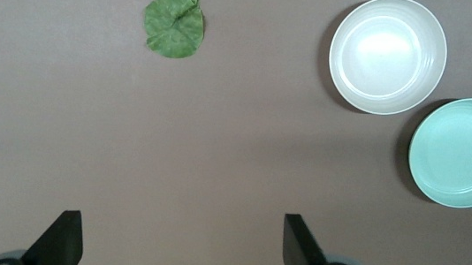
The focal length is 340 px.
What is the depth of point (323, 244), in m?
0.647
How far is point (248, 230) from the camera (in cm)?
64.4
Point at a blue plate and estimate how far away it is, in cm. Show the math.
Pixel: (446, 154)
Edges: (447, 104), (447, 205)
Size in pixels = 205 - 104 = 101 px
Physical size ≈ 18.4 cm
Distance = focal length * physical size / size in pixels = 340 * 18.4 / 101 = 61.9 cm
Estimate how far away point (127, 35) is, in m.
0.597
